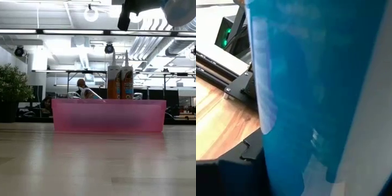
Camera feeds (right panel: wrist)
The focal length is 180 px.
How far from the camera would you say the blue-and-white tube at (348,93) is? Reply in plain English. The camera sees the blue-and-white tube at (348,93) at a depth of 4.3 centimeters.
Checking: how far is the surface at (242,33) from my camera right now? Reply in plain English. Measured from the camera, the surface at (242,33) is 169.6 centimeters away.
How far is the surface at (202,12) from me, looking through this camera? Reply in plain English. The surface at (202,12) has a depth from the camera of 262.6 centimeters.
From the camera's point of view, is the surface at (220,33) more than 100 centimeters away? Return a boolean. True
